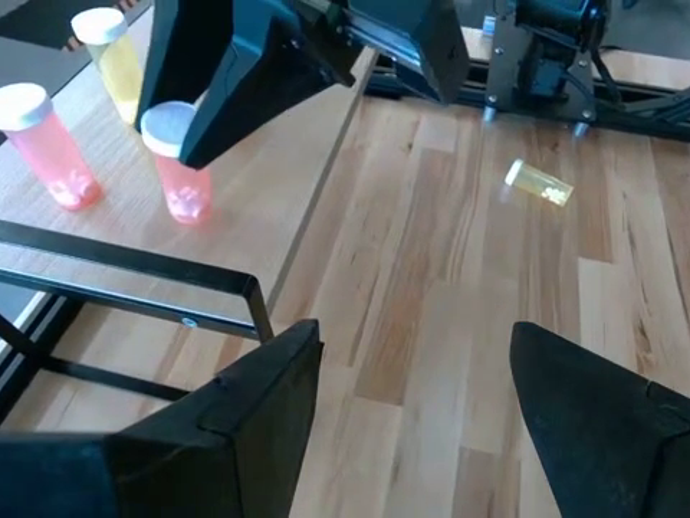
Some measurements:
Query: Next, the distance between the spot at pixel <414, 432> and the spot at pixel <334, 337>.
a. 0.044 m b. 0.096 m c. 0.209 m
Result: b. 0.096 m
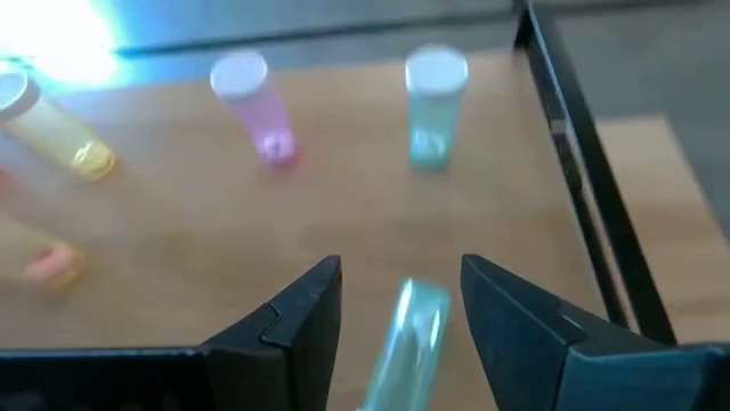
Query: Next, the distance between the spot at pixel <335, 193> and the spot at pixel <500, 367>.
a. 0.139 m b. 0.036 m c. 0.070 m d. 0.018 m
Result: a. 0.139 m
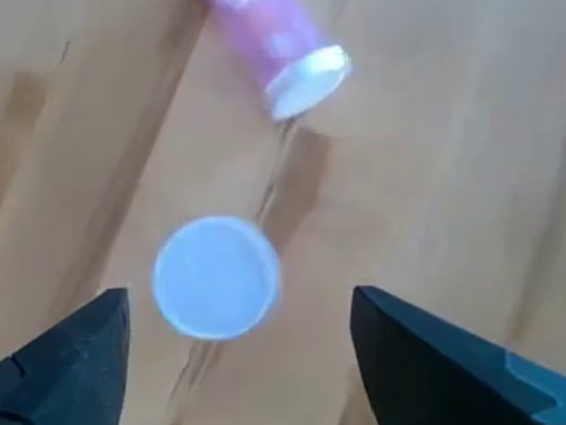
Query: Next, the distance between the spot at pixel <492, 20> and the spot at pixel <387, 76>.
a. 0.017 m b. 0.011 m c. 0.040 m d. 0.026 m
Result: c. 0.040 m
